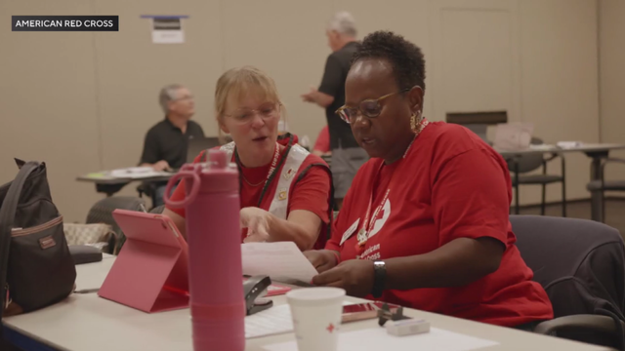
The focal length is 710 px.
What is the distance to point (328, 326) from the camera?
39.8 inches

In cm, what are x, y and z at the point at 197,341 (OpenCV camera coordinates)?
(-18, 26, 108)

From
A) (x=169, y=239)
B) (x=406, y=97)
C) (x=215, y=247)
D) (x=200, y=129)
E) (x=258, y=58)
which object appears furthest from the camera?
(x=258, y=58)

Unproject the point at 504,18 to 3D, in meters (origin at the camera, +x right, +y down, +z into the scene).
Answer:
(2.48, -2.04, 9.14)

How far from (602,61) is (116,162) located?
674 centimetres

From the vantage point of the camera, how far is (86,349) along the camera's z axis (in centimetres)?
125

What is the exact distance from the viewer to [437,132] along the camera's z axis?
1.78 m

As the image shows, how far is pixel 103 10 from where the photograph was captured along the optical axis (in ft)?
22.5

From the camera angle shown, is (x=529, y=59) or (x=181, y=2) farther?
(x=529, y=59)

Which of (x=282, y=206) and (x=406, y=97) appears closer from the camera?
(x=406, y=97)

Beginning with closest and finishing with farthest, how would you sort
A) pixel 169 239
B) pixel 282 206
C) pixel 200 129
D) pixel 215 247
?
pixel 215 247 < pixel 169 239 < pixel 282 206 < pixel 200 129

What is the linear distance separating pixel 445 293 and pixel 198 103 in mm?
5838

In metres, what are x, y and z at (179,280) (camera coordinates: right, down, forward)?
(-0.30, 0.23, 1.58)

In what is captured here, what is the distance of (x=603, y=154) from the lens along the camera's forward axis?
658 centimetres

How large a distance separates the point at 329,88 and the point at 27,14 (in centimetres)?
319

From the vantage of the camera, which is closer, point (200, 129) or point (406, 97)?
point (406, 97)

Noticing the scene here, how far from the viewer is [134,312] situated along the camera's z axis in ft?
5.04

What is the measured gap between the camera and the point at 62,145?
263 inches

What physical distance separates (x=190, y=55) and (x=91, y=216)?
4131mm

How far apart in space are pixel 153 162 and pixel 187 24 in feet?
5.79

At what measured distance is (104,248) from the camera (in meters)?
2.74

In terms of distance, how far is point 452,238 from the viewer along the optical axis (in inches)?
64.3

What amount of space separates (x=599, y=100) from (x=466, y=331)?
9.52m
